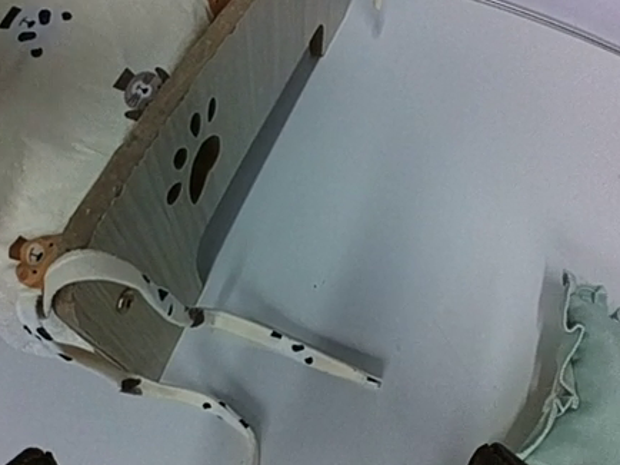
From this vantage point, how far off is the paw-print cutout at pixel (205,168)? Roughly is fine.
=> Approximately 10 inches
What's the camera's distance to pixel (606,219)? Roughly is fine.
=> Approximately 14 inches
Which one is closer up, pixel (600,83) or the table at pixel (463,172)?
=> The table at pixel (463,172)
